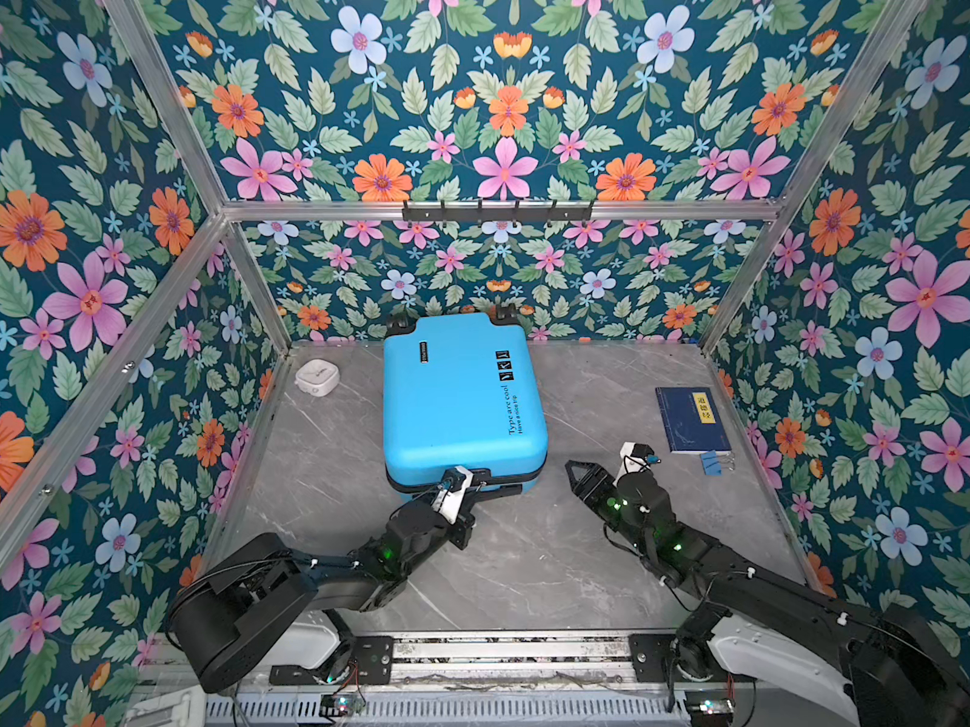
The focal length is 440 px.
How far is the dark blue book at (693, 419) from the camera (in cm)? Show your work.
Actual size ≈ 13.2 cm
Edge pixels: (667, 427), (719, 411)
Size in pixels = √((719 − 667)² + (427 − 411)²) = 54 px
Depth = focal length × actual size / size in pixels = 440 × 13.2 / 54 = 107.6 cm
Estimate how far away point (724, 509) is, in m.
0.935
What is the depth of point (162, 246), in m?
0.803
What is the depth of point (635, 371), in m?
1.164
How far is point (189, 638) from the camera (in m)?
0.428
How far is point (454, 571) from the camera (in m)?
0.851
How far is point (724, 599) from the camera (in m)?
0.561
